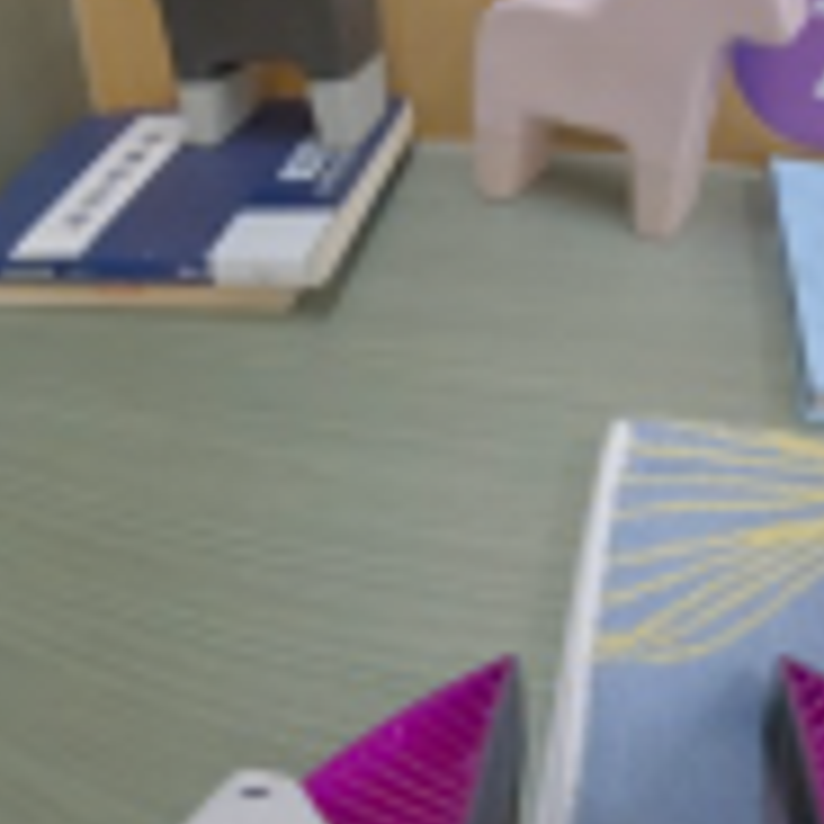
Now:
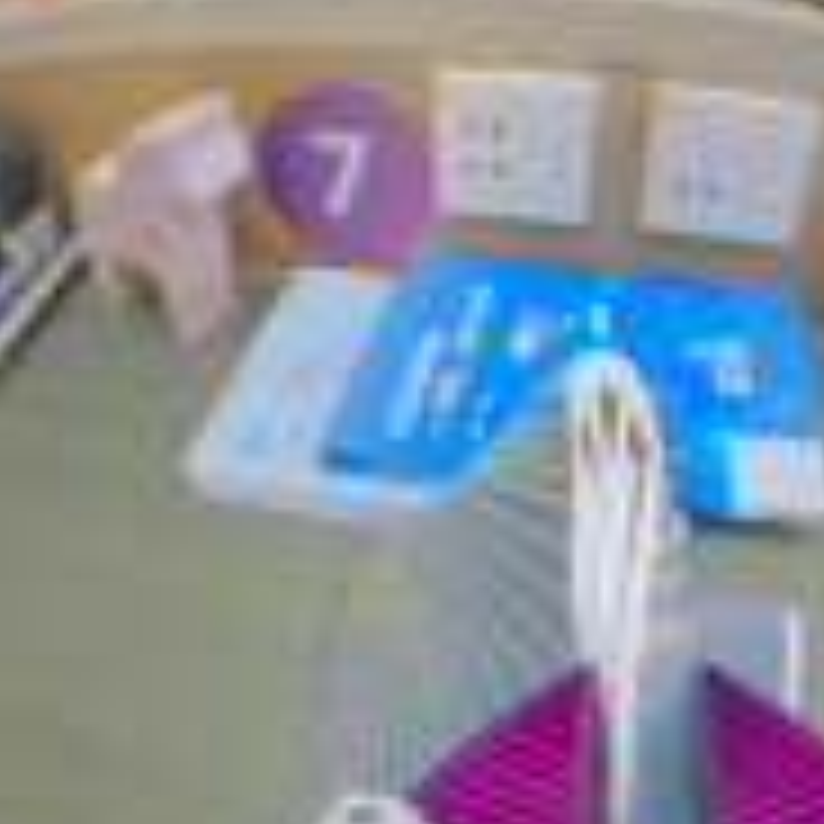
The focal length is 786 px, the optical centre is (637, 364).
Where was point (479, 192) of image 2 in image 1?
out of view
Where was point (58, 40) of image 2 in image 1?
out of view
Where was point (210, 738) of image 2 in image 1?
out of view
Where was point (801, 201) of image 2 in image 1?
out of view
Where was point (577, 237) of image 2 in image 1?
out of view
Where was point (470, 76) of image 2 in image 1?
out of view
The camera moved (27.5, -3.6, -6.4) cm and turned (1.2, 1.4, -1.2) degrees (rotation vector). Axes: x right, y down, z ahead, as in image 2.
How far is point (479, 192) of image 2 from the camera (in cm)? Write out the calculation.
Match in image 1: out of view, so can't triangulate
Depth ≈ 43.3 cm
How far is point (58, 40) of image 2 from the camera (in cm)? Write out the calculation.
Match in image 1: out of view, so can't triangulate
Depth ≈ 37.3 cm
